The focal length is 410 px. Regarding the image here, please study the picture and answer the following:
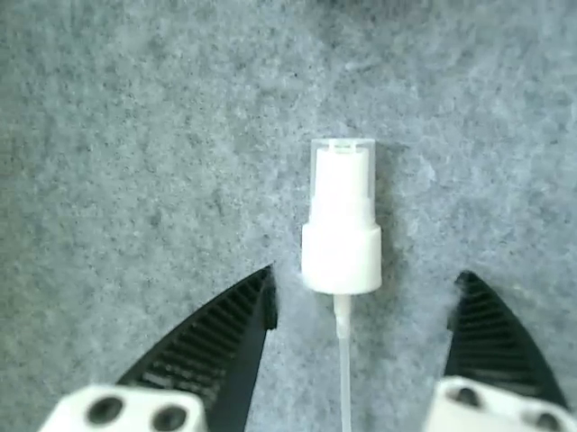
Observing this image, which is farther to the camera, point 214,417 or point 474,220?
point 474,220

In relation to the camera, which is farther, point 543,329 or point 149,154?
point 149,154

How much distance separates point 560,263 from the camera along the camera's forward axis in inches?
4.30

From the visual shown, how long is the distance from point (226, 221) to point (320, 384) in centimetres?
6.5

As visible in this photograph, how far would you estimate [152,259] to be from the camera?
0.155 metres

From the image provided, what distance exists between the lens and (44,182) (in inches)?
6.53

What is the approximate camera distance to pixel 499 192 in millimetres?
111

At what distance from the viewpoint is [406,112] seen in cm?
11.5

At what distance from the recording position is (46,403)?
0.194 metres

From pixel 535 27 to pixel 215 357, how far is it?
11.1 centimetres

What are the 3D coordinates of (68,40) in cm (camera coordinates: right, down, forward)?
(-8.0, -6.4, 14.8)

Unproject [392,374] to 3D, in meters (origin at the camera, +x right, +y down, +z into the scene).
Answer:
(0.034, 0.051, 0.132)

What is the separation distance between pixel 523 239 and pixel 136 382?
0.336ft

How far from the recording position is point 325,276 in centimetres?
11.2

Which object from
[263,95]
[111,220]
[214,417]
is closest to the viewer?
[214,417]

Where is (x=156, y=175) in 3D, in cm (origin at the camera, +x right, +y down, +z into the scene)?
(-4.8, -1.4, 14.8)

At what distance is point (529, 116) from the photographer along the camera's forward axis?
10.5 centimetres

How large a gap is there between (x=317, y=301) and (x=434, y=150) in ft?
0.197

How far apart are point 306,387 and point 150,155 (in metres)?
0.100

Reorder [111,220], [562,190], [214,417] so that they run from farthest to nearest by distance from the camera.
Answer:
[111,220] → [562,190] → [214,417]

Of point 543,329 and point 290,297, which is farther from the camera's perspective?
point 290,297

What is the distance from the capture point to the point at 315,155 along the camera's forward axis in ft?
0.413

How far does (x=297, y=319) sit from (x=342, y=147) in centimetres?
6.2
